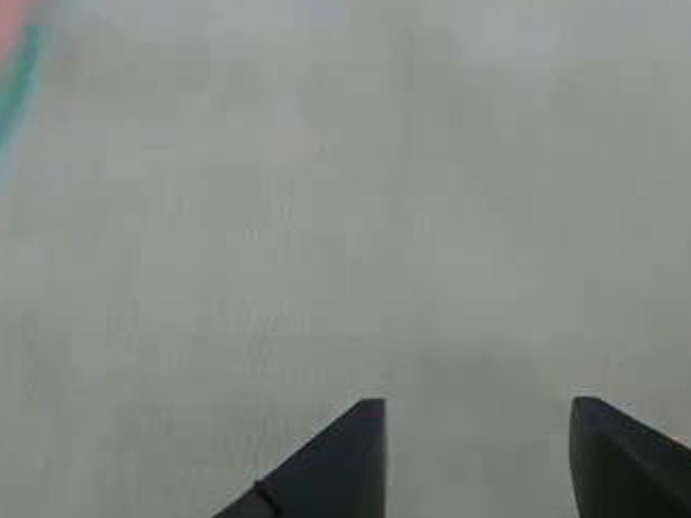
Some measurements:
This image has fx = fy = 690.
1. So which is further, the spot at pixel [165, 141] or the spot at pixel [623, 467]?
the spot at pixel [165, 141]
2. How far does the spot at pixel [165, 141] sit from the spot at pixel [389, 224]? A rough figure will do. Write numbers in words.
six centimetres
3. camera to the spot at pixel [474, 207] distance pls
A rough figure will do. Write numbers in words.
seventeen centimetres
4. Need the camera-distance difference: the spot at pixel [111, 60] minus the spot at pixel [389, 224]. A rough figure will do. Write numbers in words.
three centimetres
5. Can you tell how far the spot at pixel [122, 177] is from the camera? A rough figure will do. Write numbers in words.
eighteen centimetres
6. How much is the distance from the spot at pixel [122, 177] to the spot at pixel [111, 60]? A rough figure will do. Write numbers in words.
four centimetres
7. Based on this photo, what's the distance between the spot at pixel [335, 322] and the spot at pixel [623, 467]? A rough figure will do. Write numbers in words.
nine centimetres
